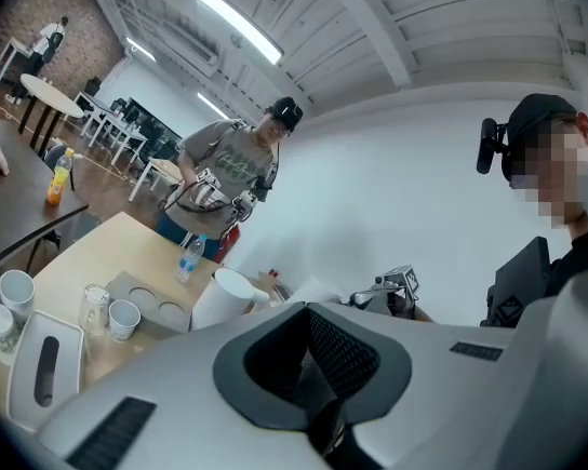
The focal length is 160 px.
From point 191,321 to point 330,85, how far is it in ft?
9.021

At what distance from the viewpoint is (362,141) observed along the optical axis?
1.276 meters

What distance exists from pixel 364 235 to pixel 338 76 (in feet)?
6.853

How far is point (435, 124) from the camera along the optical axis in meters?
0.776

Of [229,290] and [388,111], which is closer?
[229,290]

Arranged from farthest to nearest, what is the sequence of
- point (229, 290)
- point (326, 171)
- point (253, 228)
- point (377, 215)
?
point (253, 228) → point (326, 171) → point (377, 215) → point (229, 290)

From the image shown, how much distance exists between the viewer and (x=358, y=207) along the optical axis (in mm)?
1037

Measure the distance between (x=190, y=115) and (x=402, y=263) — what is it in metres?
5.345

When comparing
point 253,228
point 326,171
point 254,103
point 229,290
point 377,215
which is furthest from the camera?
point 254,103

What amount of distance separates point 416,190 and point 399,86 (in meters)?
1.132

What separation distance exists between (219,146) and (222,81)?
3.680m

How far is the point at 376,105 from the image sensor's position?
123.5 cm

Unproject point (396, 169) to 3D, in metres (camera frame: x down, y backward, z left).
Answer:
(-0.440, -0.931, -0.695)

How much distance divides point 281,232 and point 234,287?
3.403 ft

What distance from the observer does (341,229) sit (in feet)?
3.485

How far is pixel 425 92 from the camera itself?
0.800m

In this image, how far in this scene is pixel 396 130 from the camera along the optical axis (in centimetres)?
103.5

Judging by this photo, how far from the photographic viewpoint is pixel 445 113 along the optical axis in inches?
28.19

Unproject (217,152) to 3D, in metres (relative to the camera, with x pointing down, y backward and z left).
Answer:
(-0.409, -0.733, 0.395)

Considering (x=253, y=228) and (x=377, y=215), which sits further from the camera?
(x=253, y=228)

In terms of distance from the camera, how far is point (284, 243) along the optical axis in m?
1.383

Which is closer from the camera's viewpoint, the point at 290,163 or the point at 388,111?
the point at 388,111

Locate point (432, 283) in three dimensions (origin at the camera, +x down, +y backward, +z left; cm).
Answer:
(23.1, -56.9, -59.9)
